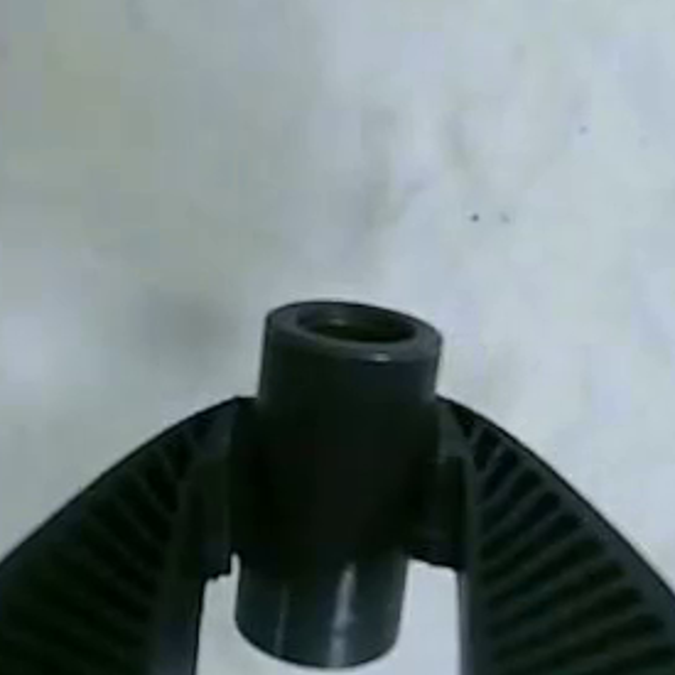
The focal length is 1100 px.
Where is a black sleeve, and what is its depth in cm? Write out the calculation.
Position in the image: (349, 362)
Opposite edges: (293, 660), (372, 306)
Span in pixels = √((372 − 293)² + (660 − 306)²) = 363 px
Real span ≈ 4.2 cm
Distance = focal length × real span ÷ span in pixels = 1100 × 4.2 ÷ 363 = 12.7 cm
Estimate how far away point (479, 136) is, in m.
0.146
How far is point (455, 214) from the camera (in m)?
0.149
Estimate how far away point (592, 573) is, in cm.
10.1
